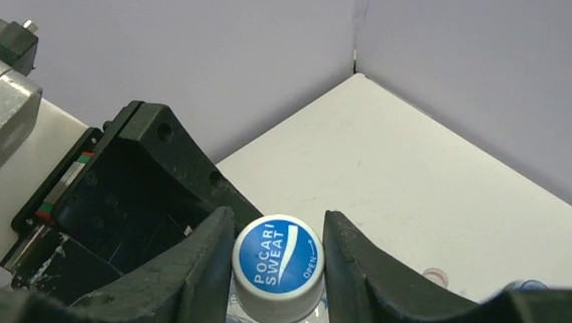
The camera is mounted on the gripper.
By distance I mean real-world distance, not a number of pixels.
Can you estimate how far the spot at pixel (253,308) is from the spot at pixel (224,286)?
Answer:
0.012 m
Estimate the camera's range to the spot at pixel (306,88).
Options: 3.763 m | 0.466 m | 0.935 m | 1.876 m
Answer:
0.935 m
Which of these is closer to the viewer: the spot at pixel (436,115) or the spot at pixel (253,308)?
Options: the spot at pixel (436,115) | the spot at pixel (253,308)
Answer:
the spot at pixel (253,308)
At what distance from the camera does the spot at pixel (66,273) appear?
Options: 0.062 m | 0.149 m | 0.232 m | 0.096 m
Answer:
0.149 m
